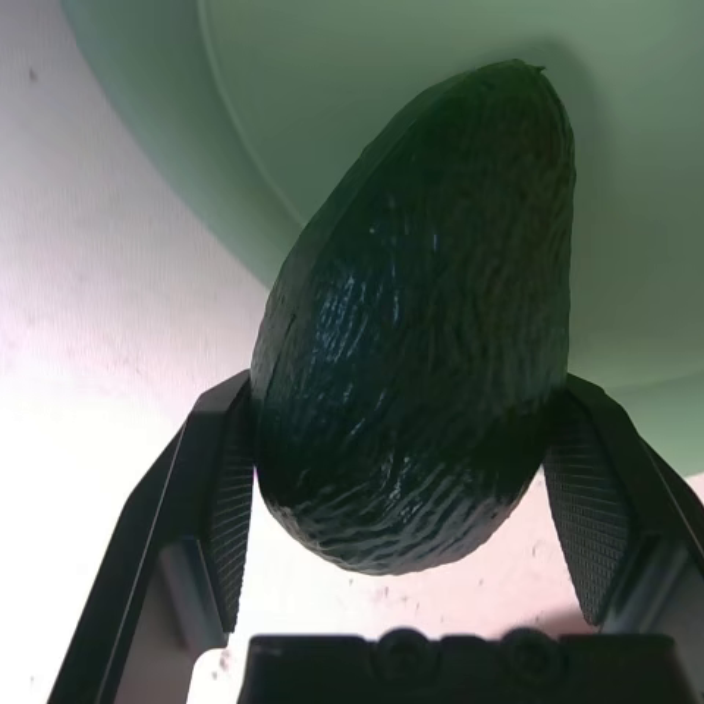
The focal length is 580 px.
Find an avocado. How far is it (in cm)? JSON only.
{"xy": [408, 367], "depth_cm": 8.7}
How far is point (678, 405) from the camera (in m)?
0.143
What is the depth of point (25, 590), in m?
0.205
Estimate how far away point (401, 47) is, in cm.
11.3
